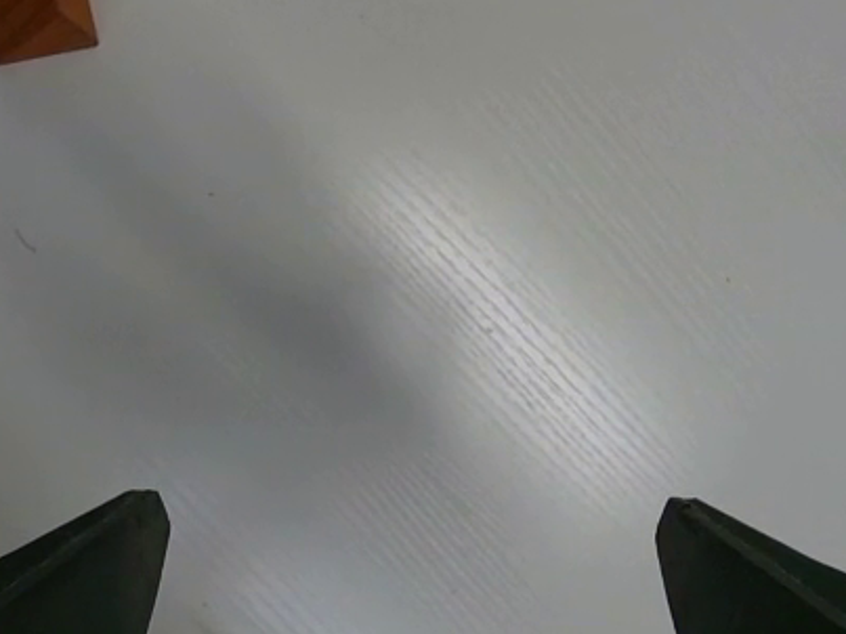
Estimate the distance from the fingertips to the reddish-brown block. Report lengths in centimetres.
24.5 cm
